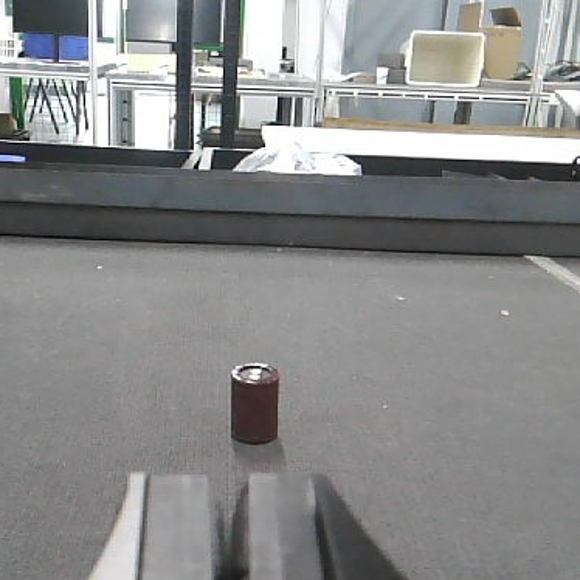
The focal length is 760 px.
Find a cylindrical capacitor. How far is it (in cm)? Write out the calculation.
Location: (258, 405)
Endpoints: (255, 363), (255, 444)
Size in the image = 444 − 363 = 81 px
Real size ≈ 5.0 cm
Depth = focal length × real size / size in the image = 760 × 5.0 / 81 = 46.9 cm
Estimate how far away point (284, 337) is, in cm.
63.3
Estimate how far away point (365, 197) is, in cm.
87.6
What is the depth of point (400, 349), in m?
0.618
